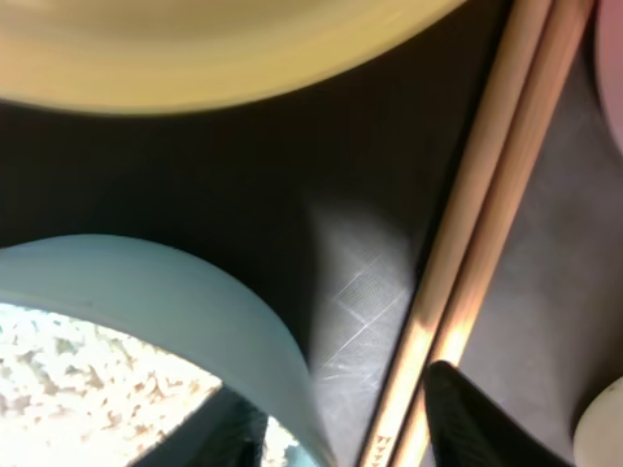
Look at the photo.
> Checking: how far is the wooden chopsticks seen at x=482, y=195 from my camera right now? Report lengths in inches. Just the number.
3.8
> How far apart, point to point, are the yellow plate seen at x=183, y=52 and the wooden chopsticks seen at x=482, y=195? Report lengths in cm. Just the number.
7.1
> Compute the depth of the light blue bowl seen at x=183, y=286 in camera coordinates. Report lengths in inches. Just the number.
3.5
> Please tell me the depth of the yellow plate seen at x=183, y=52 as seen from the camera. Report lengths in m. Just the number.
0.084
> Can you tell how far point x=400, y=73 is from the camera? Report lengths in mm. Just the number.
90
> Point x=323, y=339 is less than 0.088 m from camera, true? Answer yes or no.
No
